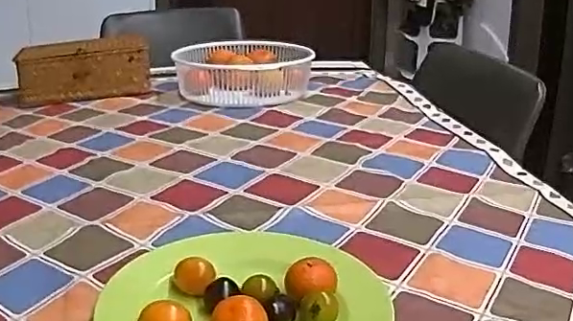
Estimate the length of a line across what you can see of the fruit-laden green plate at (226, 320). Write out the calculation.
Real size ≈ 21.8 cm
Opposite edges: (93, 320), (393, 320)
Apparent size = 393 − 93 = 300 px
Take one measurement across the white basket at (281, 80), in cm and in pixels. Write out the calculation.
Real size ≈ 23.3 cm
Opposite edges: (176, 75), (310, 71)
Apparent size = √((310 − 176)² + (75 − 71)²) = 134 px
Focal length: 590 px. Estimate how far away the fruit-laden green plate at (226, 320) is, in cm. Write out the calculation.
Depth = focal length × real size / apparent size = 590 × 21.8 / 300 = 42.9 cm
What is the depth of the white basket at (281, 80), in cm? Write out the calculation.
Depth = focal length × real size / apparent size = 590 × 23.3 / 134 = 102.6 cm
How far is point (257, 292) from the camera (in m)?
0.444
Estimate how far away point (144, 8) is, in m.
1.967
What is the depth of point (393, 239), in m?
0.568
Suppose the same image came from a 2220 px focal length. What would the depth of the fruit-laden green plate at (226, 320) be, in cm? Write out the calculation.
Depth = focal length × real size / apparent size = 2220 × 21.8 / 300 = 161.3 cm
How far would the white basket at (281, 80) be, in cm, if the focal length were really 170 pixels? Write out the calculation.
Depth = focal length × real size / apparent size = 170 × 23.3 / 134 = 29.6 cm
